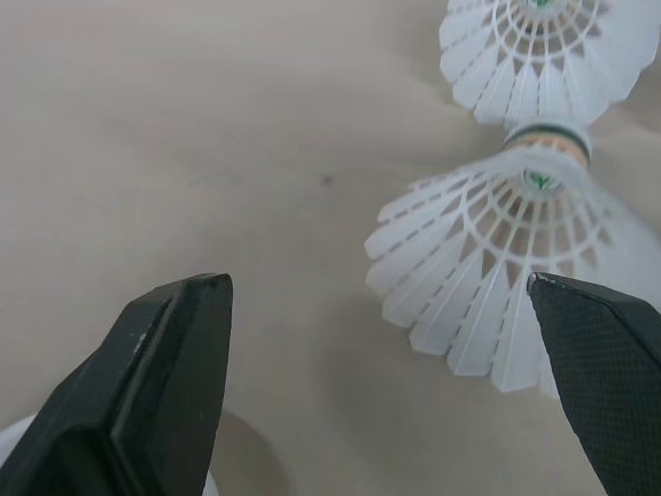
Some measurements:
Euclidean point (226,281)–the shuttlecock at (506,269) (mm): 91
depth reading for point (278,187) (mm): 170
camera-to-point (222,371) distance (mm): 89
